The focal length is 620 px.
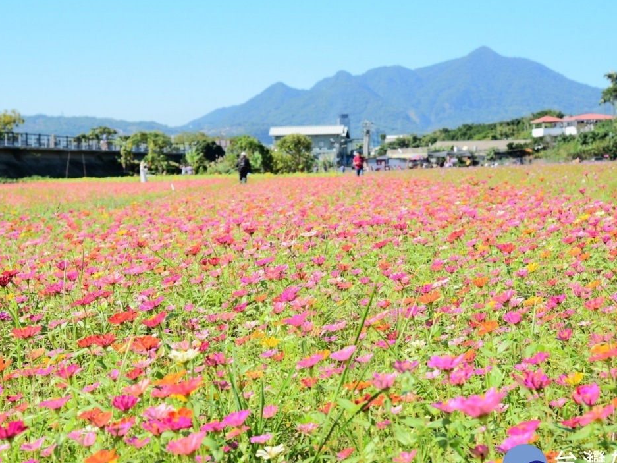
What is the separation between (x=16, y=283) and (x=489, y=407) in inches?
127

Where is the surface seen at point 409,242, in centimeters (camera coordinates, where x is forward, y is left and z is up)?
(479, -78, -9)

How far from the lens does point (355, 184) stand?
1307 centimetres

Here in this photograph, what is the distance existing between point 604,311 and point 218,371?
5.09 feet

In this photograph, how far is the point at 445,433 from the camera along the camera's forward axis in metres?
1.49

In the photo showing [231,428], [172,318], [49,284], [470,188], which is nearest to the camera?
[231,428]

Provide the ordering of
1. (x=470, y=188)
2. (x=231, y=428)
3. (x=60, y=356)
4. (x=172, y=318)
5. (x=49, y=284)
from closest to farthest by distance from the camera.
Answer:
(x=231, y=428) < (x=60, y=356) < (x=172, y=318) < (x=49, y=284) < (x=470, y=188)

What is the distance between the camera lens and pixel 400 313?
2.52m

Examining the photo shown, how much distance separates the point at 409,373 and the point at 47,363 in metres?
1.44

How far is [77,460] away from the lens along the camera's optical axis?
168 cm

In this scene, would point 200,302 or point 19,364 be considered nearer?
point 19,364

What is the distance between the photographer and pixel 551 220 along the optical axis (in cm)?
465

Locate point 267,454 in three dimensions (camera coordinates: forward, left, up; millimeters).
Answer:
(1454, 98, -530)

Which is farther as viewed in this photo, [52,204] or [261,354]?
[52,204]

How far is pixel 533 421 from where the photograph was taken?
1239 millimetres

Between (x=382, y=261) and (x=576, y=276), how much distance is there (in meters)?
1.05

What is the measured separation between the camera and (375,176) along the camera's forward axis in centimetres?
1805

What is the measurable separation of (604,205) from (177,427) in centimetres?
523

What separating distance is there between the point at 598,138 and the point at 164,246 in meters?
73.5

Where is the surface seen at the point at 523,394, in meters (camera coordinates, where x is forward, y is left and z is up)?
(1.80, -0.63, -0.48)

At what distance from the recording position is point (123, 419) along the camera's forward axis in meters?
1.46

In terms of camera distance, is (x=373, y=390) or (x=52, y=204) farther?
(x=52, y=204)

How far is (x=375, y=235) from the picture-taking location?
16.7 ft
